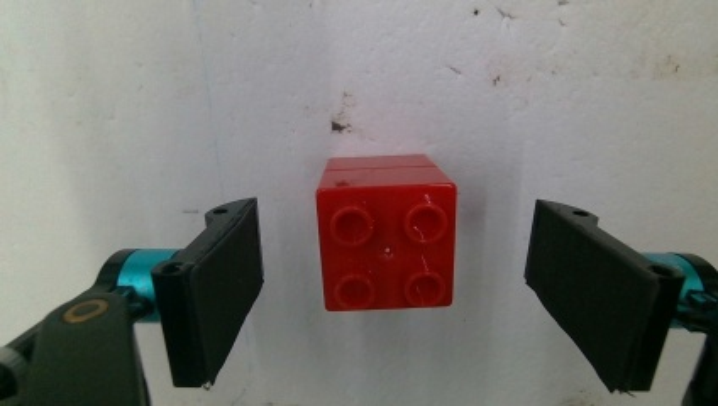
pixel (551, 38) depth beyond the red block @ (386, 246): 1 inch.
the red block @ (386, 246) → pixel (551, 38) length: 3 inches.
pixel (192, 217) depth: 5 inches.
